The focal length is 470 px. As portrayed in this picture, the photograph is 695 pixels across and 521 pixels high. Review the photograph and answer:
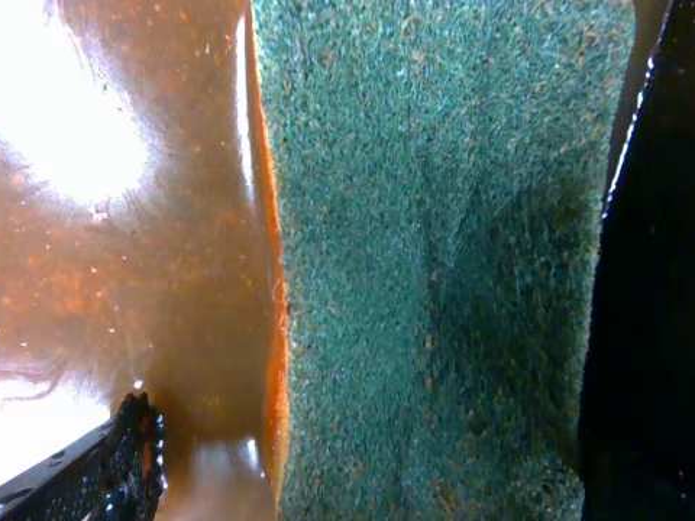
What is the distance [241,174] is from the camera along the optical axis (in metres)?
0.09

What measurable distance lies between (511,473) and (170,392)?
0.07 m

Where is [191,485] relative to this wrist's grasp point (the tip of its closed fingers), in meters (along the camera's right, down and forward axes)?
(-0.034, 0.014, 0.005)

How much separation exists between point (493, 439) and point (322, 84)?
7.1 cm

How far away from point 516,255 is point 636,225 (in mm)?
27

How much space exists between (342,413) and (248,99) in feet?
0.20

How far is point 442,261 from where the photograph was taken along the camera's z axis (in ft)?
0.28

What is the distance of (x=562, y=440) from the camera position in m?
0.08

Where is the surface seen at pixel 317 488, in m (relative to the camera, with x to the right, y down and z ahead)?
(-0.006, 0.045, 0.093)

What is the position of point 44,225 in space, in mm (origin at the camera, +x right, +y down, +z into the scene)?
(-56, -7, 87)

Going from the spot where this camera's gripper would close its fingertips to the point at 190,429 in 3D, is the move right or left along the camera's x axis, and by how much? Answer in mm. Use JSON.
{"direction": "left", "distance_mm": 33}

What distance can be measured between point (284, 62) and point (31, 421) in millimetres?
85

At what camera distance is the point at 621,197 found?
9.3 cm

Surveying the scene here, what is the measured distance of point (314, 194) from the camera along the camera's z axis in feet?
0.28

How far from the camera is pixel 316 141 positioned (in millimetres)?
83

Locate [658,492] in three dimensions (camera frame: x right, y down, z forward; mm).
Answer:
(40, 30, 59)

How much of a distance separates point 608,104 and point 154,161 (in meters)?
0.08

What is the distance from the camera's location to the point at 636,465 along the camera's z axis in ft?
0.22

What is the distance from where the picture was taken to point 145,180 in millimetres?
88

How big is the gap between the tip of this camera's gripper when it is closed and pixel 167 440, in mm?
38

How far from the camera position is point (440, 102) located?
79mm
